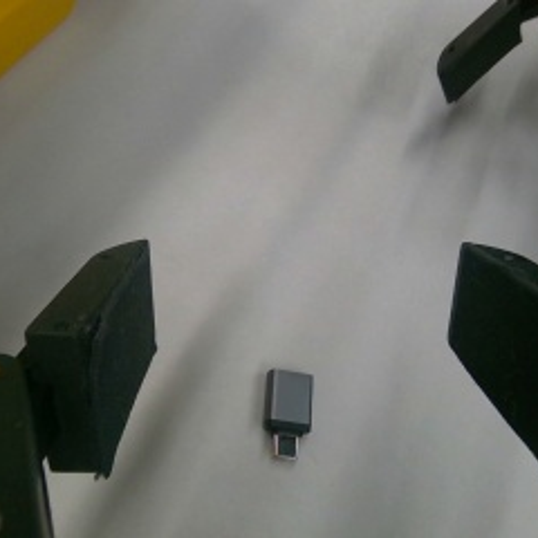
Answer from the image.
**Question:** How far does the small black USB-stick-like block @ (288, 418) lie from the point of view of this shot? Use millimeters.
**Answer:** It's roughly 151 millimeters from the lens.

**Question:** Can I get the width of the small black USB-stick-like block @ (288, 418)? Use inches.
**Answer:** 0.6 inches, roughly.

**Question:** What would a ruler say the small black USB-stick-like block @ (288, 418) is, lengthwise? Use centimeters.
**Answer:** It's about 2.6 centimeters long.

